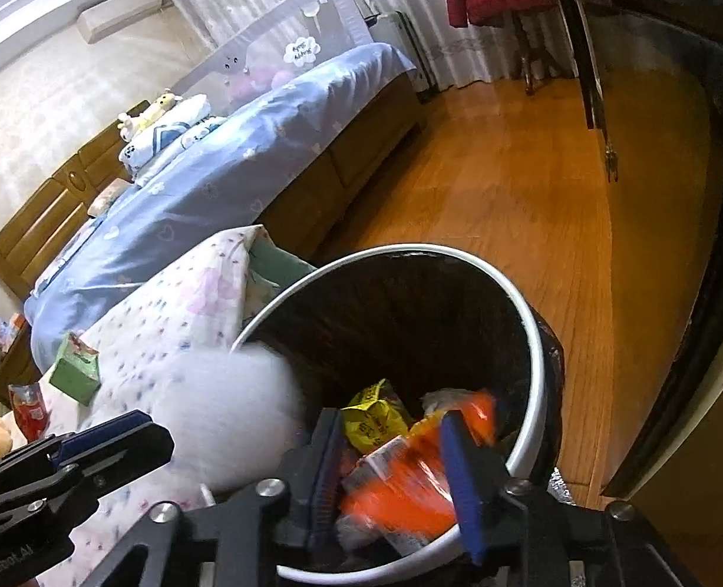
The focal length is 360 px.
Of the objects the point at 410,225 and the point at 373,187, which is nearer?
the point at 410,225

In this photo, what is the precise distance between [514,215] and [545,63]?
1439 millimetres

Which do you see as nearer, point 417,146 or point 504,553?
point 504,553

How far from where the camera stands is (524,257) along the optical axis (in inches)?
32.34

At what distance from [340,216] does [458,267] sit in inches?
41.40

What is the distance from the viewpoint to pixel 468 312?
0.719ft

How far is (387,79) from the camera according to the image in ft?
4.438

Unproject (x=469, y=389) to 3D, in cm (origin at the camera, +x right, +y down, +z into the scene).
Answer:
(8.8, 7.8, 28.1)

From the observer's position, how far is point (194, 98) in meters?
1.614

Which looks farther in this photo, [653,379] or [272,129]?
[272,129]

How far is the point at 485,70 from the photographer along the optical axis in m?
1.908

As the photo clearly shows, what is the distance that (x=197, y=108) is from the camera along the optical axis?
5.279 ft

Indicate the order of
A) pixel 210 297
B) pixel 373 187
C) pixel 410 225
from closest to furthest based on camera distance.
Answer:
pixel 210 297
pixel 410 225
pixel 373 187

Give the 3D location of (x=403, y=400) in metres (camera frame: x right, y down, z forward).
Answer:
(0.035, 0.090, 0.295)

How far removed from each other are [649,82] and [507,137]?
4.513 ft

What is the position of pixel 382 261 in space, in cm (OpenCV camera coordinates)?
(1.4, -2.1, 23.7)

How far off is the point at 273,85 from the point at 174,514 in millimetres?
2311

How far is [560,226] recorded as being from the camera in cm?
84.1

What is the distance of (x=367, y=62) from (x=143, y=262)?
117.0 cm

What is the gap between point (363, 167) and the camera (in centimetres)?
129.1

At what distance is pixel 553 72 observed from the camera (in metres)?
1.617

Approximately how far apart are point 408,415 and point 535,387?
15.7cm

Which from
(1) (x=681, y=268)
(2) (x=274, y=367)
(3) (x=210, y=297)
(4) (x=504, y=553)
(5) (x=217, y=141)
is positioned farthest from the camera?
(5) (x=217, y=141)
